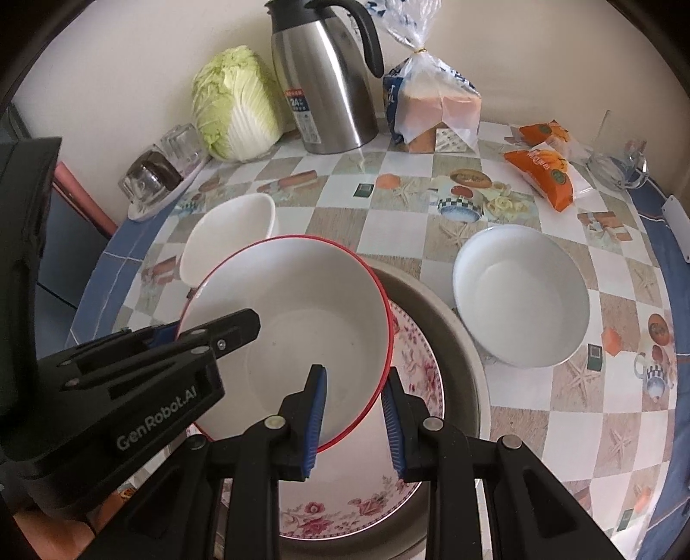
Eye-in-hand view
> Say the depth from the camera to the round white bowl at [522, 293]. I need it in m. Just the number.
0.185
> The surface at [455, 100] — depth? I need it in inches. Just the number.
8.8
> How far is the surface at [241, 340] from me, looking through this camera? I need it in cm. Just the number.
13.2
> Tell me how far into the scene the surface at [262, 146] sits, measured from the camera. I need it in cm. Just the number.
37.3
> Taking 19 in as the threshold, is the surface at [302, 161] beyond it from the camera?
no
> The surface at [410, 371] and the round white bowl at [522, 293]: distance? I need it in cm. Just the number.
11.6
